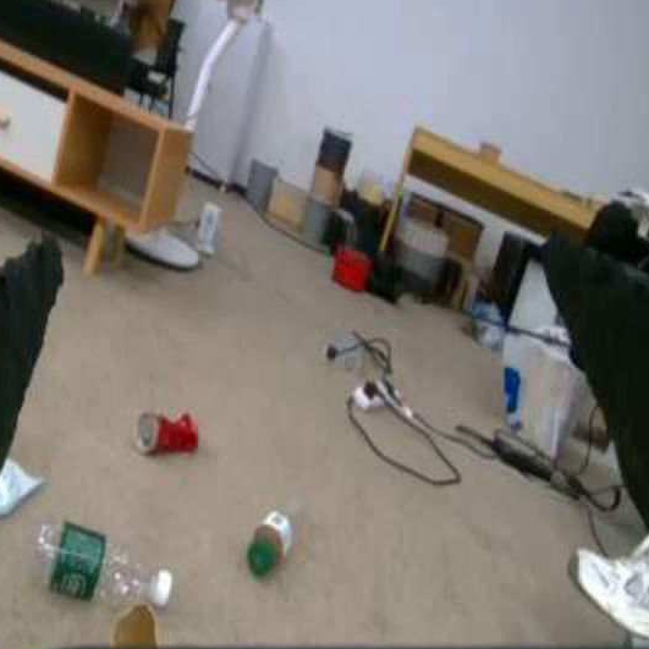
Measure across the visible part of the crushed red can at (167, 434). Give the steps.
True size: about 11.0 cm
Edge pixels: (139, 434), (198, 434)
Apparent size = 198 - 139 = 59 px
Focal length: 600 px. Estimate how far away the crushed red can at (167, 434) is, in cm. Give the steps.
Depth = focal length * true size / apparent size = 600 * 11.0 / 59 = 111.9 cm
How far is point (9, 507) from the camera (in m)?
0.803
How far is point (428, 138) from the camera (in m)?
3.471
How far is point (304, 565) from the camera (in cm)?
97.3
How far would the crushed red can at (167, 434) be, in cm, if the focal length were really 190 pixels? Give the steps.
Depth = focal length * true size / apparent size = 190 * 11.0 / 59 = 35.4 cm
